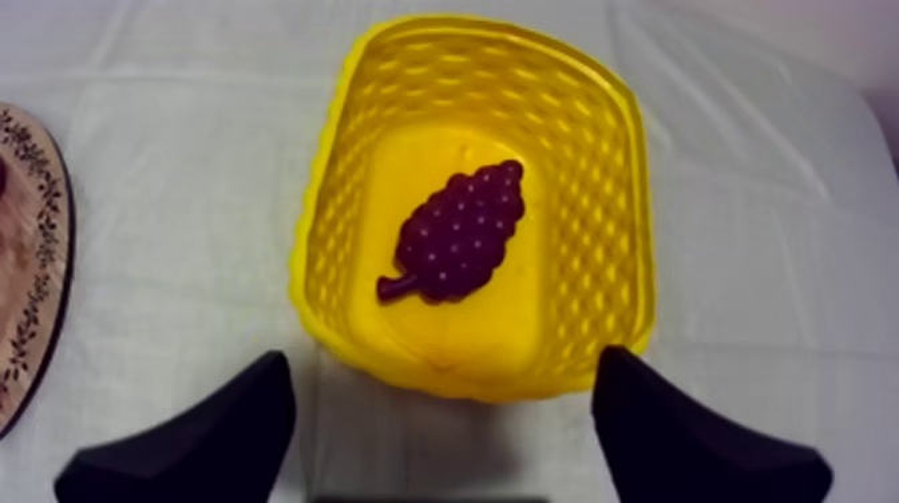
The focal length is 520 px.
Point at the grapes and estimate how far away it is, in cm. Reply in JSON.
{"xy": [460, 230], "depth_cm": 31.3}
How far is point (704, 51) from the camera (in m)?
0.495
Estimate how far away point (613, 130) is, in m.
0.318
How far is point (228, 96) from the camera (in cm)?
36.0
